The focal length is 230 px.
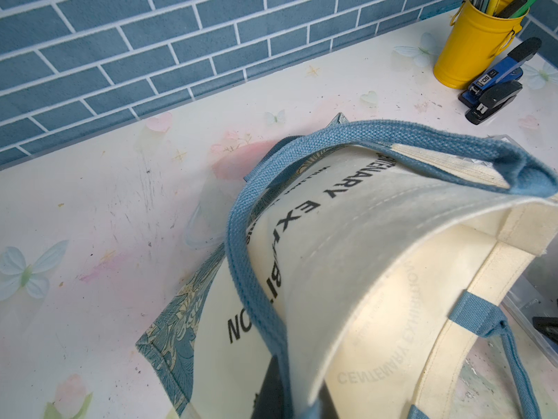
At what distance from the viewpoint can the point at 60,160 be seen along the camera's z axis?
1.558ft

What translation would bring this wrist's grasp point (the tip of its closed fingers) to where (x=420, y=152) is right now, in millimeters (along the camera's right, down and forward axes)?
(83, -89, 51)

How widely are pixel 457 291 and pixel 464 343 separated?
0.05 metres

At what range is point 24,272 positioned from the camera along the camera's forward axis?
384 mm

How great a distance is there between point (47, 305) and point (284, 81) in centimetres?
54.7

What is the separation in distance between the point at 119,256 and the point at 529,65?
0.88 m

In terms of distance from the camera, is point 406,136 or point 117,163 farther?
point 117,163

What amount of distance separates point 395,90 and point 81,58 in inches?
22.60

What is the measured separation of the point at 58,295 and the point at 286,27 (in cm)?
59.7

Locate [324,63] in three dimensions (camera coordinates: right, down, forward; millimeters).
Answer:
(104, -306, 538)

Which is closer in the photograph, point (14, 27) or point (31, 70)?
point (14, 27)

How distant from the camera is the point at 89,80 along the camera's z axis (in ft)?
1.48

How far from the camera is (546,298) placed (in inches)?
12.10

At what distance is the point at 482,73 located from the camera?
432mm

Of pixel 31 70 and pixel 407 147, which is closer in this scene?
pixel 407 147

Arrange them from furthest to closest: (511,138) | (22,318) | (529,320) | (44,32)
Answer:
(511,138) > (44,32) > (22,318) > (529,320)

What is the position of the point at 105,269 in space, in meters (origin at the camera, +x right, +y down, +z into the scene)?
(-0.266, 0.087, 0.375)

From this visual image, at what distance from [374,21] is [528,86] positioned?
1.153 ft

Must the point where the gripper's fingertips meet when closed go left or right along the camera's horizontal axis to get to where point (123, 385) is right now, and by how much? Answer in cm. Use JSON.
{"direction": "left", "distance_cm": 20.7}

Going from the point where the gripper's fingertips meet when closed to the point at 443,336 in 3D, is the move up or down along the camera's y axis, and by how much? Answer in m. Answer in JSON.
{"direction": "down", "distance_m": 0.063}

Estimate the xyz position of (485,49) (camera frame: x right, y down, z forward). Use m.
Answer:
(0.358, -0.257, 0.396)

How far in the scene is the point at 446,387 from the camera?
21.3 cm

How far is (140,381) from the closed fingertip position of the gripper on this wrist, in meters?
0.32

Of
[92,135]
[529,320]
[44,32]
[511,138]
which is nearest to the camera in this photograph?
[529,320]

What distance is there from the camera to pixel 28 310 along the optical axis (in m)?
0.36

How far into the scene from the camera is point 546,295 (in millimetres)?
309

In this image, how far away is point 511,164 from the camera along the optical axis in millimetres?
110
